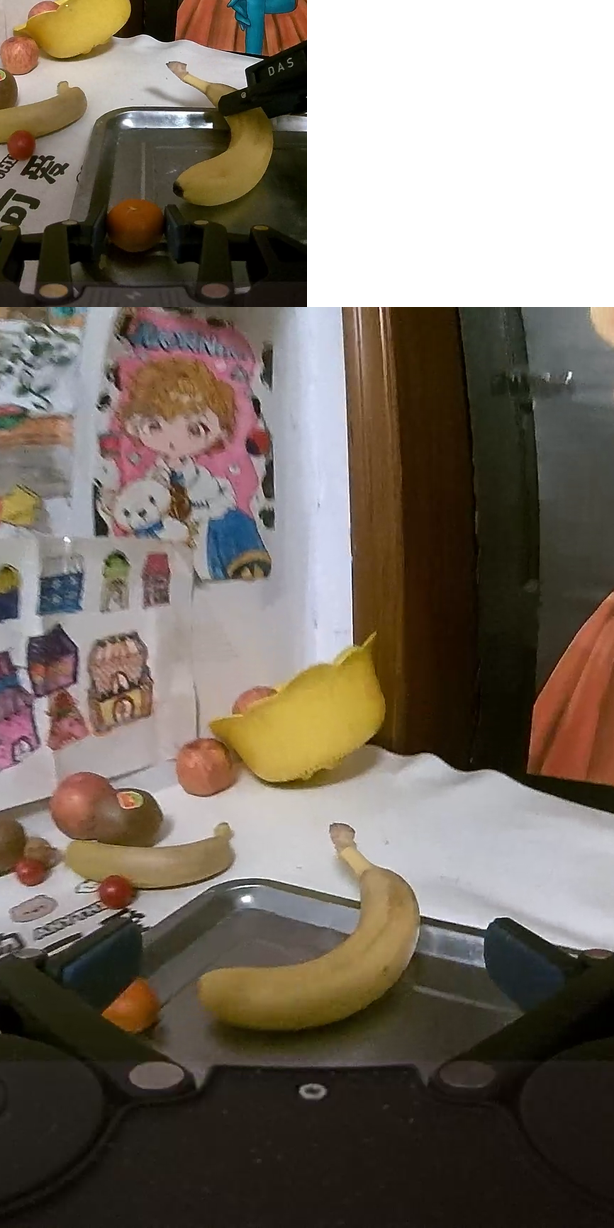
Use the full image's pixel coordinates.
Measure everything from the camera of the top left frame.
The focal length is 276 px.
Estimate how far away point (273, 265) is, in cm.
6.5
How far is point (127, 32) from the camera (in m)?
0.636
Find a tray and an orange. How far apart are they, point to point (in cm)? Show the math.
Tray: pixel (299, 198), depth ~ 19.0 cm
Orange: pixel (135, 224), depth ~ 13.3 cm
Offset in the image plane ~ 13.2 cm
Depth offset = 19.0 - 13.3 = 5.7 cm
Total distance = sqrt(offset in the image plane**2 + depth offset**2) = sqrt(13.2**2 + 5.7**2) = 14.4 cm
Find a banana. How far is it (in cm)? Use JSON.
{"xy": [236, 169], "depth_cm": 18.2}
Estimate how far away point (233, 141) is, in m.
0.214
